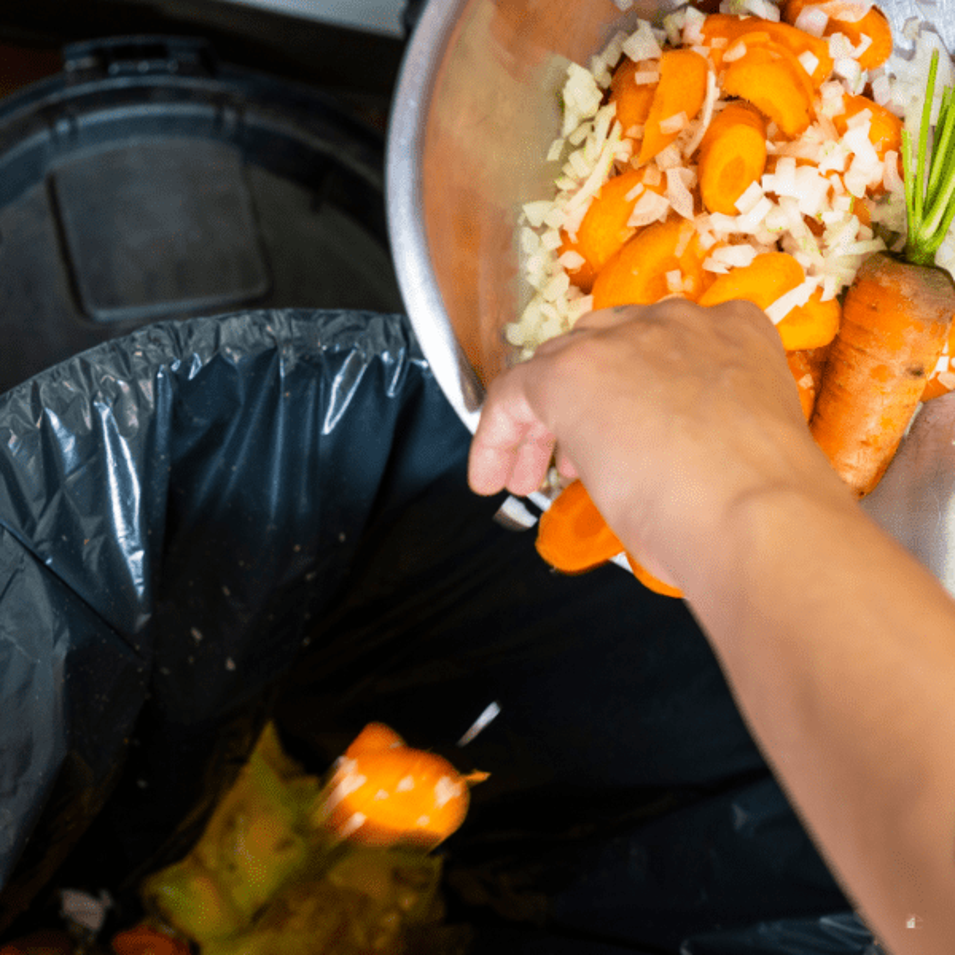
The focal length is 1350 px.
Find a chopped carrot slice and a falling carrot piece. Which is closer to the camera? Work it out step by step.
Chopped carrot slice: at (775, 34), depth ≈ 45.3 cm
Falling carrot piece: at (395, 793), depth ≈ 57.3 cm
Depths: 45.3 < 57.3
Closer: chopped carrot slice
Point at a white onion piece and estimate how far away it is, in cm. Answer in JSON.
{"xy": [704, 115], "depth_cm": 44.9}
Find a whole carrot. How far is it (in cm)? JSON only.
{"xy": [880, 365], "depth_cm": 45.2}
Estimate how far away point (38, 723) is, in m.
0.464
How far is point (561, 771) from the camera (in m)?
0.616
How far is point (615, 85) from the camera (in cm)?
46.9
